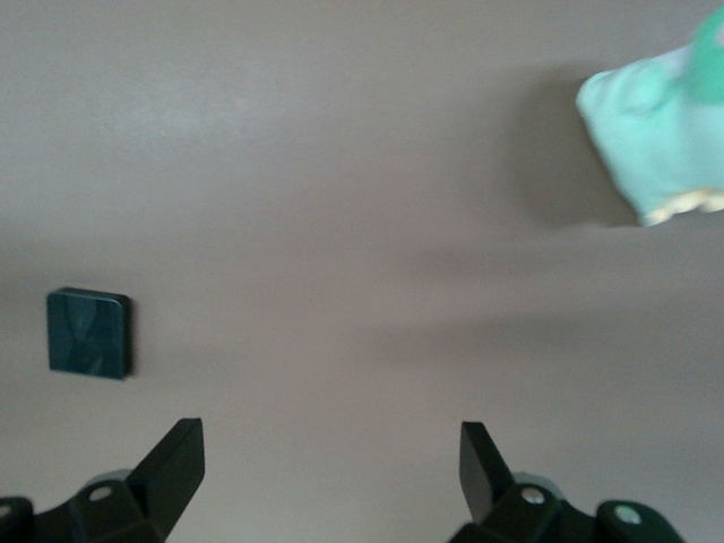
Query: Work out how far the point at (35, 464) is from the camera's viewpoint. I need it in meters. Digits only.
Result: 0.459
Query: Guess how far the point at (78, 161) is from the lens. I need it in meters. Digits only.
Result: 0.391
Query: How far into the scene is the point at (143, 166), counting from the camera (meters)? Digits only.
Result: 0.391
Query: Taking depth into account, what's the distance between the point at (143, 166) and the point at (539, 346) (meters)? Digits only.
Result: 0.402
